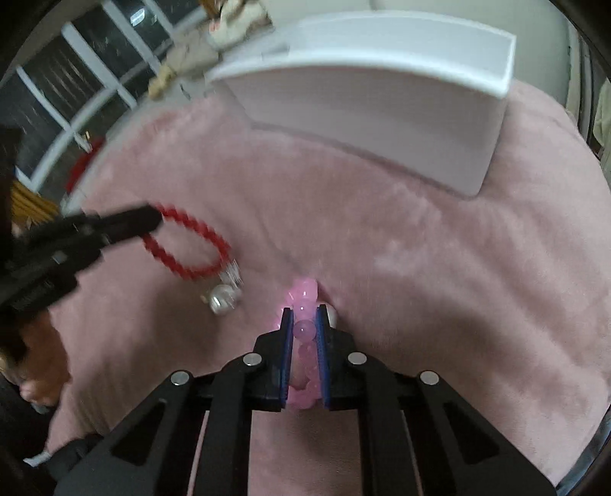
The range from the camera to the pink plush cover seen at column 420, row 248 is 0.137 metres.
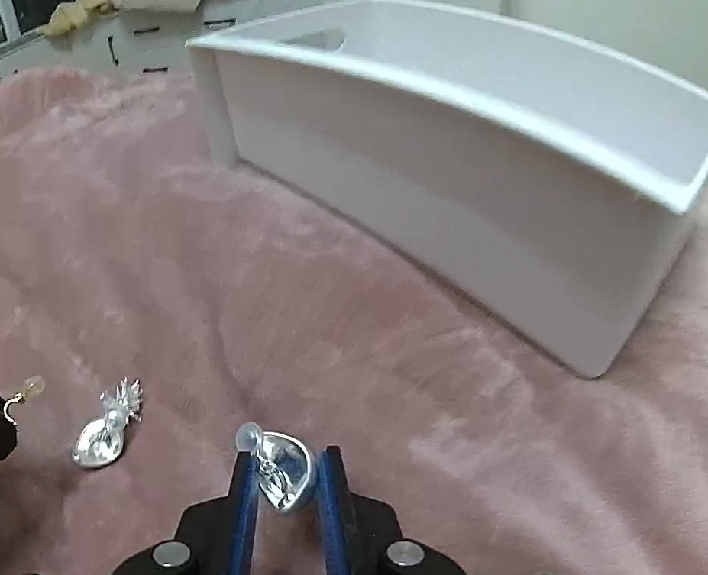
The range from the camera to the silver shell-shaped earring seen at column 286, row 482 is 0.115 metres.
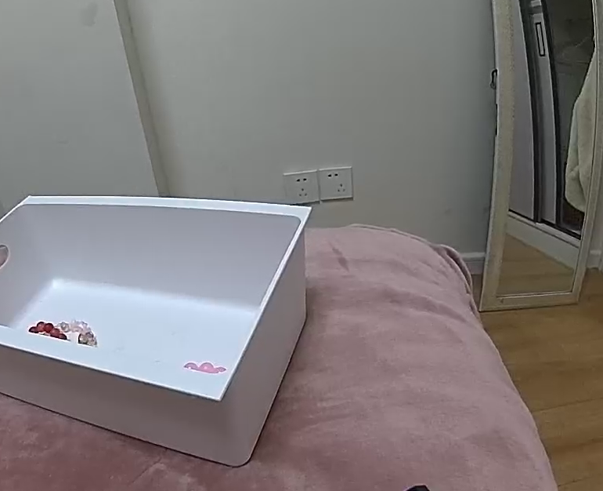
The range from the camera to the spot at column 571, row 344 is 1.200 metres.
